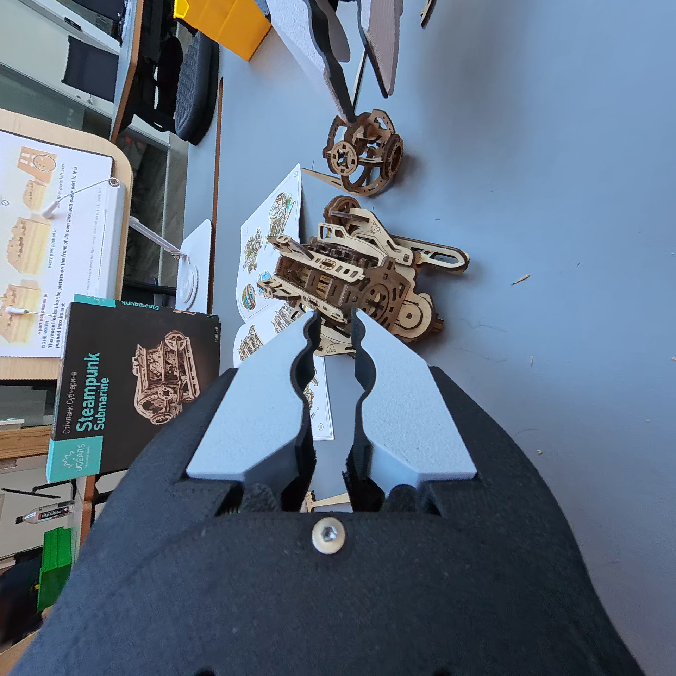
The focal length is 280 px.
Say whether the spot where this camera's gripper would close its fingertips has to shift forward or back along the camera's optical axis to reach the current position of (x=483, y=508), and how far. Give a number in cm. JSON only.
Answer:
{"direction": "back", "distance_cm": 9.5}

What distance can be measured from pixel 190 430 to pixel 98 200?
477mm

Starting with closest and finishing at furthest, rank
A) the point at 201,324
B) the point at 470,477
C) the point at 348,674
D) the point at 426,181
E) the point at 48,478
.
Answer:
the point at 348,674 → the point at 470,477 → the point at 426,181 → the point at 48,478 → the point at 201,324

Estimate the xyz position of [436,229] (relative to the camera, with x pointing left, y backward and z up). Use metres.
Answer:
(-0.069, -0.199, 0.076)

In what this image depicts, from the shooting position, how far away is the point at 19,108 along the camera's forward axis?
309.9cm

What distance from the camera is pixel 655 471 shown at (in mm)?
119

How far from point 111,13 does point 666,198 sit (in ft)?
13.96

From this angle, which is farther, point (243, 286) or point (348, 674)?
point (243, 286)

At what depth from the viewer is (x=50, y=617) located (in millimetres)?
45

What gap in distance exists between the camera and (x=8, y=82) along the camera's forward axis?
120.83 inches

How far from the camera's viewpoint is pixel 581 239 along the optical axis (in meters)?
0.14

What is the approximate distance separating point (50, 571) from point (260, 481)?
2.11 m

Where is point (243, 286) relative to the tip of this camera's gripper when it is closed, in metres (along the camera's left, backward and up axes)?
(0.123, -0.217, 0.053)

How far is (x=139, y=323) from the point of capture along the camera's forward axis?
35.7 cm

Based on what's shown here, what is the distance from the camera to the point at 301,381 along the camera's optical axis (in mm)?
104

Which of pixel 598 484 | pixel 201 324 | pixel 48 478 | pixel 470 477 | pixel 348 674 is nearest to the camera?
pixel 348 674

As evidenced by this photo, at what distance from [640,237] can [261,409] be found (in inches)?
7.03

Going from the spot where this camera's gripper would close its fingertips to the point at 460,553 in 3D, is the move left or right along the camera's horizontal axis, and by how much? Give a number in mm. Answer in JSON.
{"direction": "right", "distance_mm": 21}

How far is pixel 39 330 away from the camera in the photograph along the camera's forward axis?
1.152 ft

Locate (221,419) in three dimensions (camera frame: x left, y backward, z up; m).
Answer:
(0.032, -0.077, -0.022)

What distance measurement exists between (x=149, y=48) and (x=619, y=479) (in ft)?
8.89

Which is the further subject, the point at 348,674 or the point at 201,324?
the point at 201,324

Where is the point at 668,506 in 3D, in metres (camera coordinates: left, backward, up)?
(-0.135, -0.116, -0.069)

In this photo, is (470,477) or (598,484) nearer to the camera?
(470,477)

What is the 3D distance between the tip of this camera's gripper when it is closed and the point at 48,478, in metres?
0.36

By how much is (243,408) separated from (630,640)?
18.9cm

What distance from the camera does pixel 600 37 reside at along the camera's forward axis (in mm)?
145
